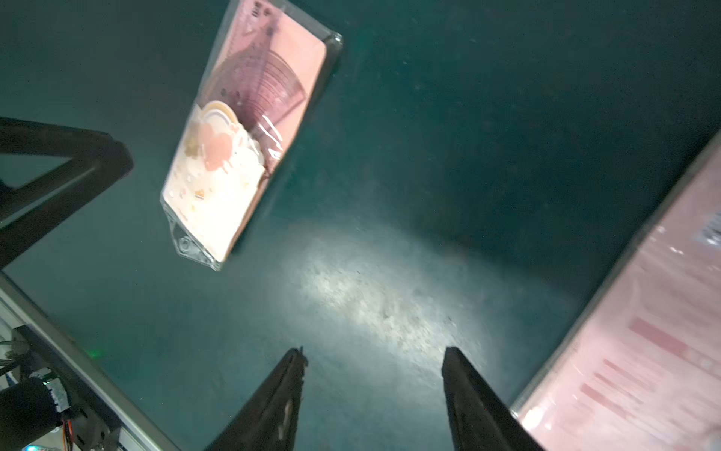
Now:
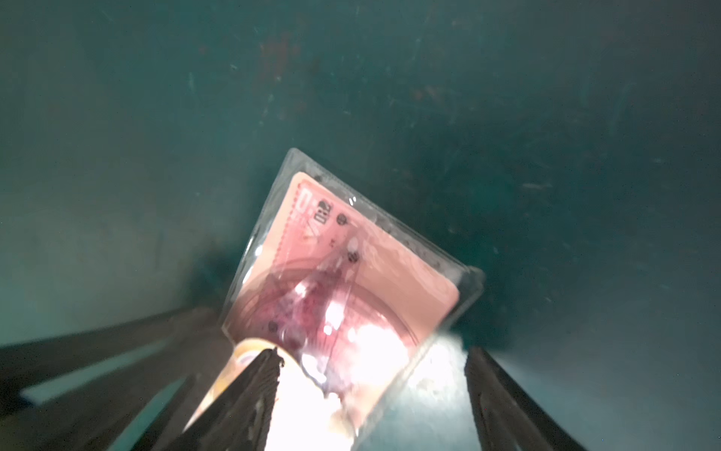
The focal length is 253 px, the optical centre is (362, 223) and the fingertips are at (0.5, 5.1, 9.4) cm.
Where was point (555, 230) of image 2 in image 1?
[408, 12]
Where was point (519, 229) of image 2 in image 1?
[387, 15]
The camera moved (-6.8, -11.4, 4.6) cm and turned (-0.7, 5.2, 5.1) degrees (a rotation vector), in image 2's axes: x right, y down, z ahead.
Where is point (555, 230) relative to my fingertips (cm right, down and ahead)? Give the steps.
Same point in image 1: (408, 12)
Lens distortion: small, but non-square pixels can throw off triangulation
Depth: about 9.2 cm
Right of the camera = (x - centre x) * depth / focal length = (555 - 362) * 9.2 / 253 = 7.0 cm
Down from the camera = (y - centre y) * depth / focal length = (230 - 223) * 9.2 / 253 = 0.3 cm
From the fingertips = (right, down, depth) - fingertips = (7.0, 0.3, 9.2) - (0.5, 5.1, 9.4) = (6.5, -4.8, -0.2) cm
Between the fingers? no
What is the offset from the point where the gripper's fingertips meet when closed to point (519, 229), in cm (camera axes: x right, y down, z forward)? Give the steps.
Same point in image 1: (387, 15)
Lens distortion: small, but non-square pixels can throw off triangulation
Depth: about 9.5 cm
Right of the camera = (x - centre x) * depth / focal length = (519 - 362) * 9.5 / 253 = 5.9 cm
Down from the camera = (y - centre y) * depth / focal length = (229 - 223) * 9.5 / 253 = 0.2 cm
From the fingertips = (right, down, depth) - fingertips = (5.9, 0.2, 9.5) - (0.5, 5.1, 9.4) = (5.4, -4.9, 0.1) cm
Between the fingers? no
